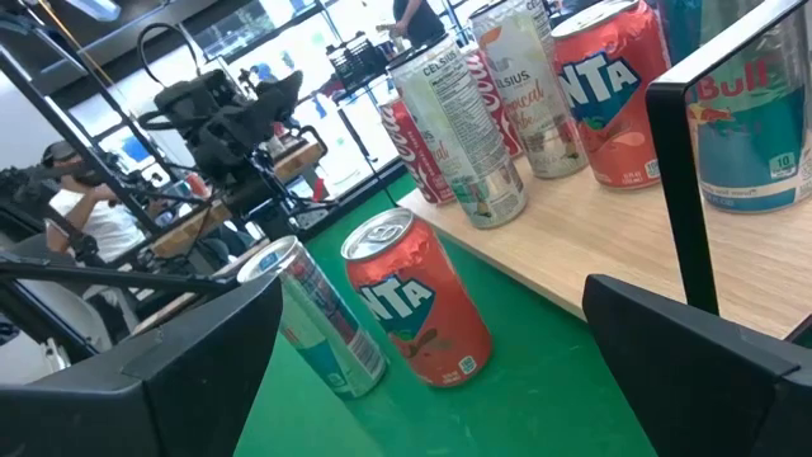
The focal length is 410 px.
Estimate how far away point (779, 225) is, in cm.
21.4
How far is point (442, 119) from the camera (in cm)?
31.0
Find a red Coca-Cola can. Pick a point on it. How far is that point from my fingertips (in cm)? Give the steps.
Where the fingertips would meet: at (442, 299), depth ~ 10.9 cm
Red Coca-Cola can: at (399, 122), depth ~ 40.0 cm
Ahead = object depth - fingertip depth = 40.0 - 10.9 = 29.1 cm
Right of the fingertips ~ -1.4 cm
Down from the fingertips ~ -12.2 cm
Distance = sqrt(ahead**2 + right**2 + down**2) = sqrt(29.1**2 + (-1.4)**2 + (-12.2)**2) = 31.6 cm
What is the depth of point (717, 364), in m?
0.070
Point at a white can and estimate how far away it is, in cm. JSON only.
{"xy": [435, 83], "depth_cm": 29.6}
